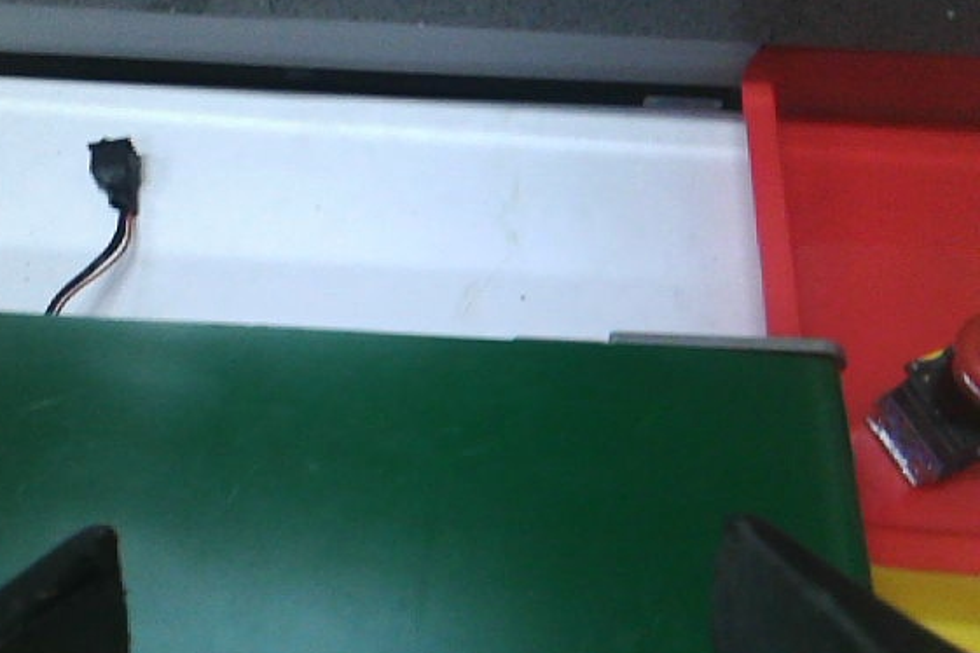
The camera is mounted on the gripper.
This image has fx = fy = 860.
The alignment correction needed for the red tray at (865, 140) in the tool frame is 210 mm right and 20 mm up.
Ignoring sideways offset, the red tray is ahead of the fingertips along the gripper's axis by 328 mm.
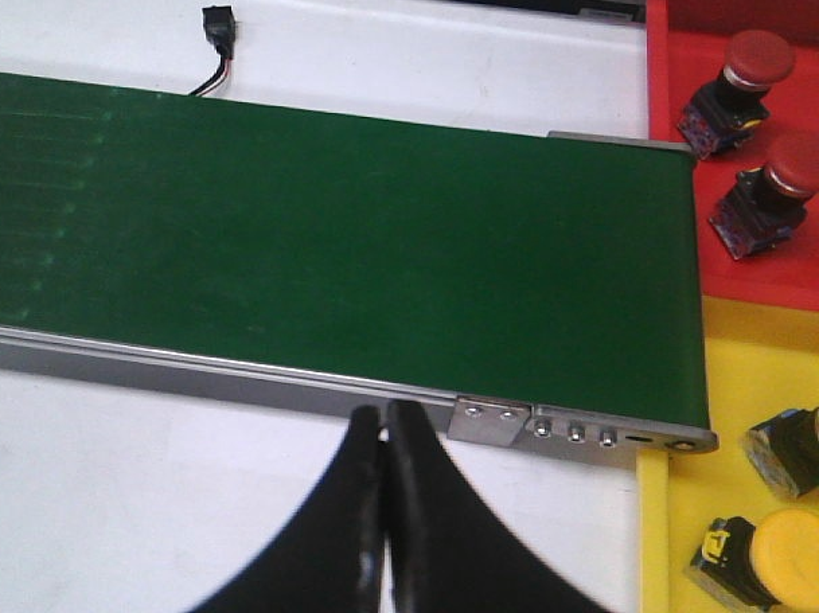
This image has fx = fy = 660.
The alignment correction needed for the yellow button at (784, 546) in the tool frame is 151 mm right and 118 mm down.
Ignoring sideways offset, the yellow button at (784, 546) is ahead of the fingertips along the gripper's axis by 107 mm.
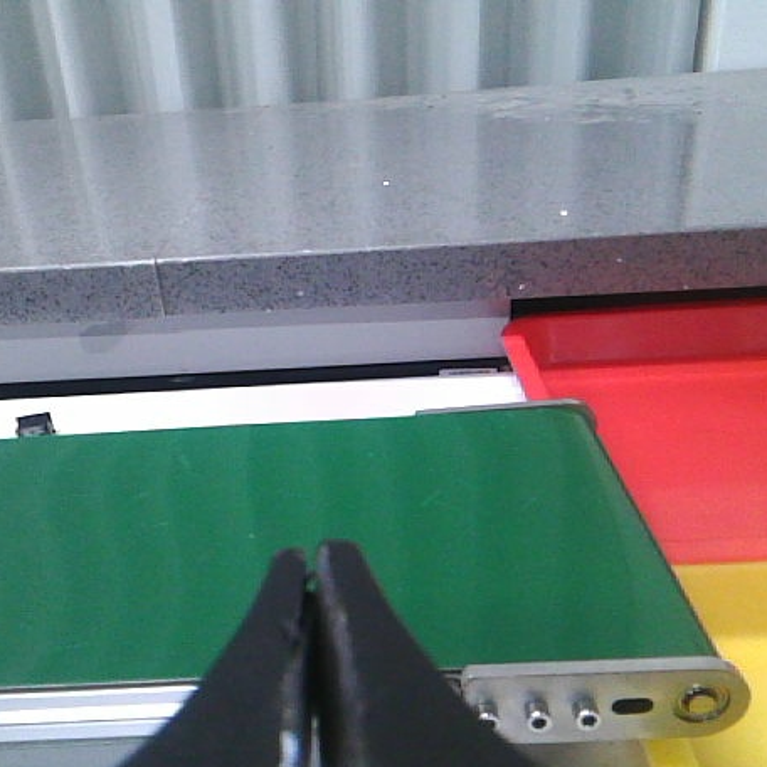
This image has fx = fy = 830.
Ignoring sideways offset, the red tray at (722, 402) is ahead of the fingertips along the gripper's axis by 363 mm.
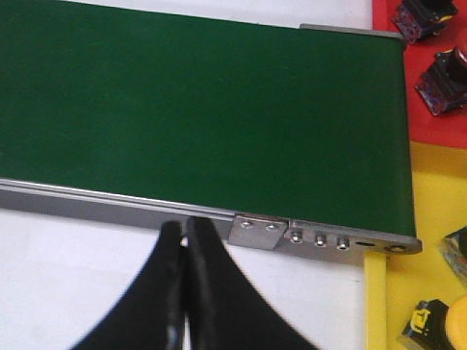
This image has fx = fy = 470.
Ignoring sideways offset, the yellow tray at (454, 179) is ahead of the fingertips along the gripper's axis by 238 mm.
